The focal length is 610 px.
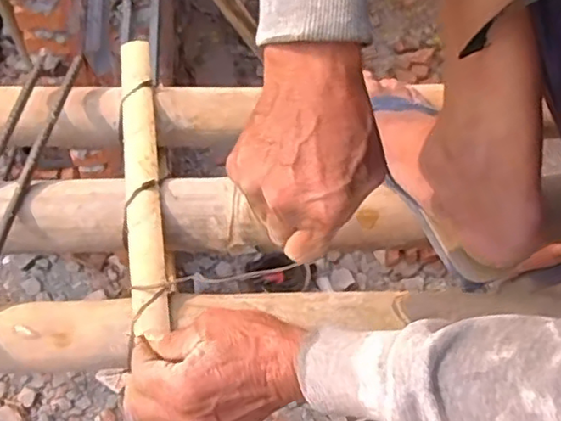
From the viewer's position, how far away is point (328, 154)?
0.371 meters

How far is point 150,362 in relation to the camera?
42.3 cm

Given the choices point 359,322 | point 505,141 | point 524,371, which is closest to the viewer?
point 524,371

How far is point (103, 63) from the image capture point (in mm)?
1392

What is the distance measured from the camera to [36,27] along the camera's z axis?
119.6 cm

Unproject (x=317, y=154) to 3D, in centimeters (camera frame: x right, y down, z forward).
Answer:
(2.2, -3.3, 37.1)

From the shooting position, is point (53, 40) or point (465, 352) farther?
point (53, 40)

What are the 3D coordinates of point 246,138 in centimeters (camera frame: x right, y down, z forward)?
(-2.2, -4.5, 39.2)

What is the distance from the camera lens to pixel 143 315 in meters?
0.497

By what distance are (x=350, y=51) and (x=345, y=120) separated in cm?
4.1

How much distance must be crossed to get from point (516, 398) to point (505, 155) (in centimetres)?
21.5

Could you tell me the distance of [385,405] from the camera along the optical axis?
35.6 cm

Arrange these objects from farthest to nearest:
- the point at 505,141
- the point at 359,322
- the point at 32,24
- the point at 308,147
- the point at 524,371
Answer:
the point at 32,24
the point at 359,322
the point at 505,141
the point at 308,147
the point at 524,371

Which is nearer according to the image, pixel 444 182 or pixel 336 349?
pixel 336 349

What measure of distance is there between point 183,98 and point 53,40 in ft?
2.299

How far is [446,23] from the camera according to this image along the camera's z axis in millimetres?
455

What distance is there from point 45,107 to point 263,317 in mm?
340

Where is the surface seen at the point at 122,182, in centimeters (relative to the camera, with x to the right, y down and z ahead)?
(-14.9, -2.6, 56.8)

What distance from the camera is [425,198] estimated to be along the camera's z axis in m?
0.535

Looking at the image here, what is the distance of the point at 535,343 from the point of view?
0.329 meters

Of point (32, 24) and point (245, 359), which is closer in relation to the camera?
point (245, 359)

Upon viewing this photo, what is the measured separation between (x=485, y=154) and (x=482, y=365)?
0.200 metres

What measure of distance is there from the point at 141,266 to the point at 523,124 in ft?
1.061
